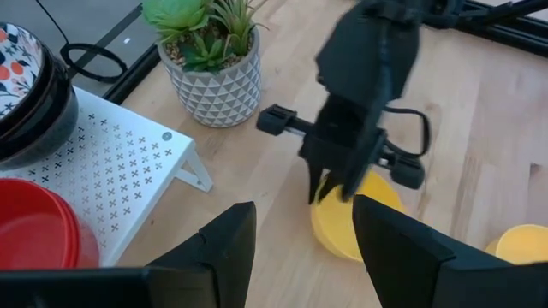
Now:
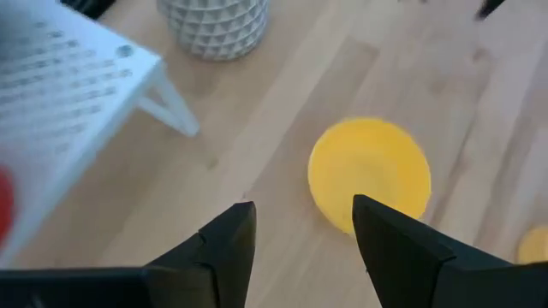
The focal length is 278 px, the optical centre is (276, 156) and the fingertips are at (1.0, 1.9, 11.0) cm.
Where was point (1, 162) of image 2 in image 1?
[85, 224]
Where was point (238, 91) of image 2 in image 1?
[242, 150]
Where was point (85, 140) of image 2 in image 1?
[144, 204]
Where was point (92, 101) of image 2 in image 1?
[146, 174]
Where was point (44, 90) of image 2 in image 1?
[111, 168]
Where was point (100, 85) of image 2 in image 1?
[151, 163]
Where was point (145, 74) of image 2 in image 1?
[183, 152]
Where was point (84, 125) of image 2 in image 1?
[142, 192]
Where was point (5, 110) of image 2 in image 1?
[85, 185]
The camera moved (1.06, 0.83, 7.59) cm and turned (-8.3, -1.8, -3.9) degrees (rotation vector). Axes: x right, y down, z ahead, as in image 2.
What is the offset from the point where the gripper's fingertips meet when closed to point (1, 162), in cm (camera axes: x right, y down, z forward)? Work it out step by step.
Match in image 1: (85, 224)
Lens distortion: small
Corrected for the turn = (85, 224) rotated by (8.3, 1.8, 3.9) degrees = (99, 169)
Shift in x = 99 - 1 = 98 px
Pixels from centre = 99 - 276 = -177 px
Depth = (focal length × move right - pixels from centre × move ahead) / shift = (278 × 1.06 - (-177) × 7.59) / 98 = (294.68 - (-1343.43)) / 98 = 1638.11 / 98 = 16.7 cm
Right of the camera ≈ -16.7 cm
Down from the camera ≈ 0.3 cm
From the fingertips = (right, down, depth) - fingertips = (-16.7, 0.3, 16.7) - (1.0, 1.9, 11.0) = (-17.7, -1.6, 5.7) cm
Between the fingers? no
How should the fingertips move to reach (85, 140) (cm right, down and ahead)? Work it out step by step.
Match in image 1: (144, 204)
Lens distortion: small
Corrected for the turn = (144, 204) rotated by (8.3, 1.8, 3.9) degrees = (155, 154)
Shift in x = 155 - 85 = 70 px
Pixels from centre = 155 - 276 = -121 px
Depth = (focal length × move right - pixels from centre × move ahead) / shift = (278 × 1.06 - (-121) × 7.59) / 70 = (294.68 - (-918.39)) / 70 = 1213.07 / 70 = 17.3 cm
Right of the camera = (x - centre x) × depth / focal length = (85 - 276) × 17.3 / 278 = -11.9 cm
Down from the camera = (y - centre y) × depth / focal length = (140 - 156) × 17.3 / 278 = -1.0 cm
From the fingertips = (right, down, depth) - fingertips = (-11.9, -1.0, 17.3) - (1.0, 1.9, 11.0) = (-12.9, -2.9, 6.3) cm
Between the fingers? no
